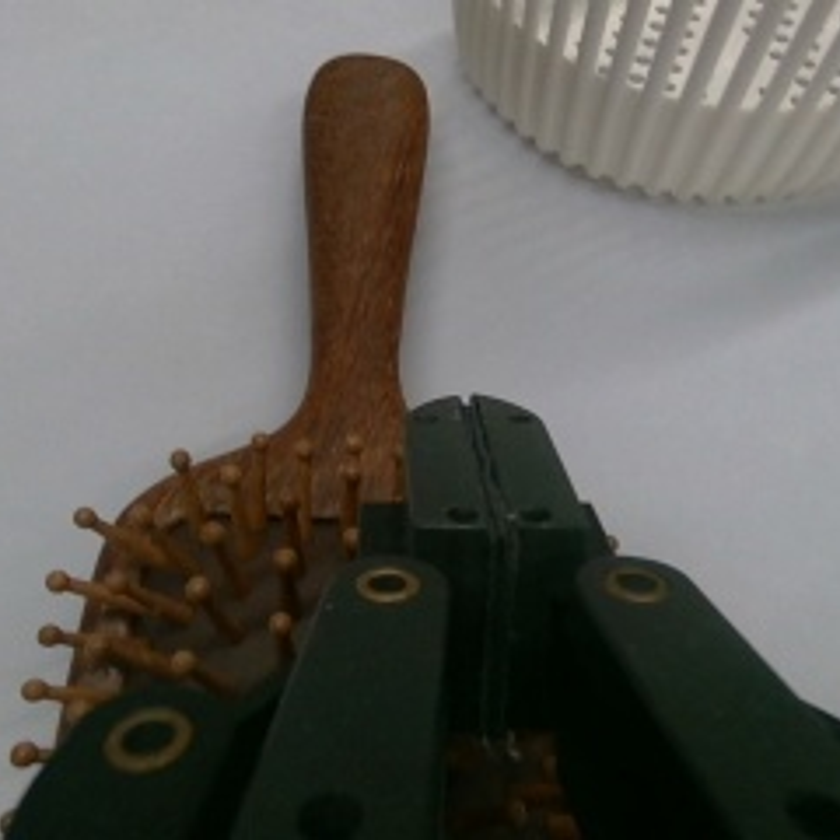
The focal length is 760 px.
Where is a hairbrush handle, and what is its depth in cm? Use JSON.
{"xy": [365, 124], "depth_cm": 17.6}
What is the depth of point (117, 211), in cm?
18.5
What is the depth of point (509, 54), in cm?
17.7
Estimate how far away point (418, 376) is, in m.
0.162
